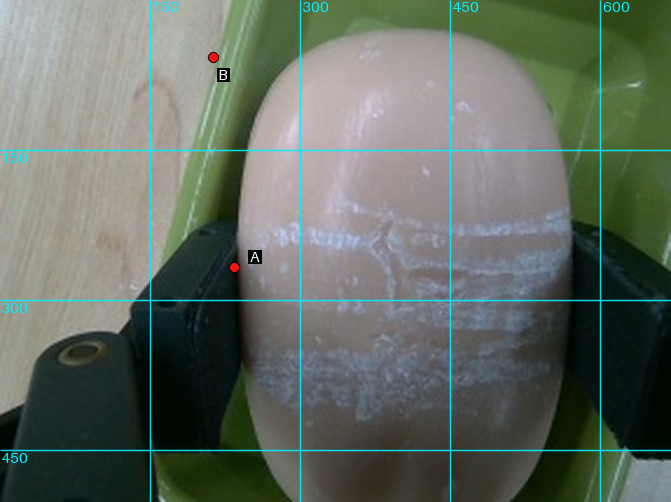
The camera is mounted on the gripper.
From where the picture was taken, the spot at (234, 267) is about eighty-two millimetres away.
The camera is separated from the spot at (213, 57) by one hundred twenty-six millimetres.
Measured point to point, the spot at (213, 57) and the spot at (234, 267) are sixty-eight millimetres apart.
